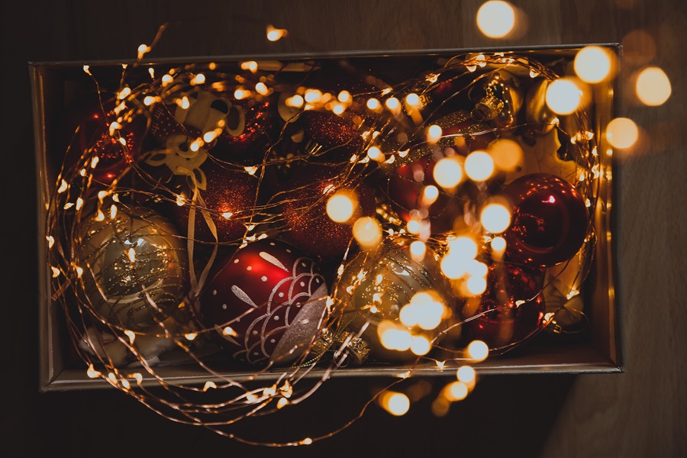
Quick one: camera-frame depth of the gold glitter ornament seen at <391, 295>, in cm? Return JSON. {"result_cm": 46.4}
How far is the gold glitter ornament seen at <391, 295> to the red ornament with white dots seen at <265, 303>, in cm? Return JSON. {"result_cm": 8.0}
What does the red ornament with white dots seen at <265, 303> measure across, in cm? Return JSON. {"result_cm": 7.9}
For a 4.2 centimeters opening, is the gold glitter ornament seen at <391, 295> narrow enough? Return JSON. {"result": false}
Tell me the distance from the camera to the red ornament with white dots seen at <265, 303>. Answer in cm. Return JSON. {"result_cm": 45.9}
